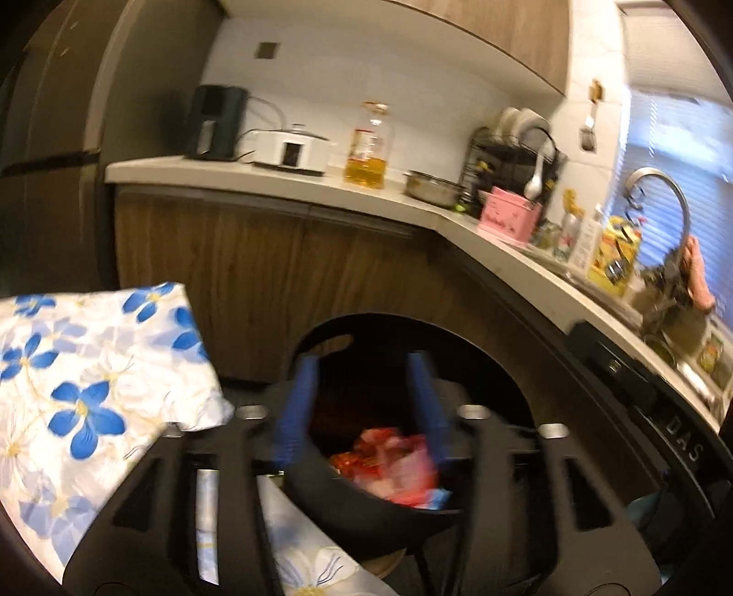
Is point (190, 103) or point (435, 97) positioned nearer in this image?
point (190, 103)

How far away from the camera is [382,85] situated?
3.215 feet

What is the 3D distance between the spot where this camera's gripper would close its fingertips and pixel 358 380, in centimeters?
20.4

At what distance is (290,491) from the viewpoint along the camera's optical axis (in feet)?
0.597

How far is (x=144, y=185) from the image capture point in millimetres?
542

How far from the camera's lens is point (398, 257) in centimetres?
77.2

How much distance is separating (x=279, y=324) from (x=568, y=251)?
0.994 metres

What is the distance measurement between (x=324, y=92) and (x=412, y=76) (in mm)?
409

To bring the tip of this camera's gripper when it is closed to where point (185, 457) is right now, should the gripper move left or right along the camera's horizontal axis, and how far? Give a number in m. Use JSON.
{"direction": "left", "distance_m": 0.050}

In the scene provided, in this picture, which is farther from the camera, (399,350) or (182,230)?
(182,230)

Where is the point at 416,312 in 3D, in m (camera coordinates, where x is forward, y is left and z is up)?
(0.801, -0.154, -0.058)

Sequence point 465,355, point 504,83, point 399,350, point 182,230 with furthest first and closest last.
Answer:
point 504,83 → point 182,230 → point 399,350 → point 465,355

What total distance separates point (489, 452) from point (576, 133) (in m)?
1.279

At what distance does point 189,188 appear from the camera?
1.909 feet

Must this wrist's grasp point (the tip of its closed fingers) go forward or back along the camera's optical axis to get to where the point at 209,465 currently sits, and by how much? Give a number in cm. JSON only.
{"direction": "back", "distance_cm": 7.0}

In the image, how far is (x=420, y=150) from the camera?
3.759ft

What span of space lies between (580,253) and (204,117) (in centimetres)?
134.4

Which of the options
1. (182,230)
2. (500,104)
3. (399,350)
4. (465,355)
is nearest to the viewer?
(465,355)

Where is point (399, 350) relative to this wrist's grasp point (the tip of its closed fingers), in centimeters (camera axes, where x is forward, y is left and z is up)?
(18.9, -4.2, -3.4)

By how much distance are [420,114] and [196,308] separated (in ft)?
3.900

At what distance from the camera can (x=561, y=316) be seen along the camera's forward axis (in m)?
0.302

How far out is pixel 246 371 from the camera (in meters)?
0.882

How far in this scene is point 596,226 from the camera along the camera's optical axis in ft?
2.065

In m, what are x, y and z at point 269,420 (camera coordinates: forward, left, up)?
(0.074, 0.028, -0.038)

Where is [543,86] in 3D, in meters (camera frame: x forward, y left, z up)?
(0.772, -0.787, 0.899)

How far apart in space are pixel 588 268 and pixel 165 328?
3.372 feet

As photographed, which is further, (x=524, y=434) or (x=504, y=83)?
(x=504, y=83)
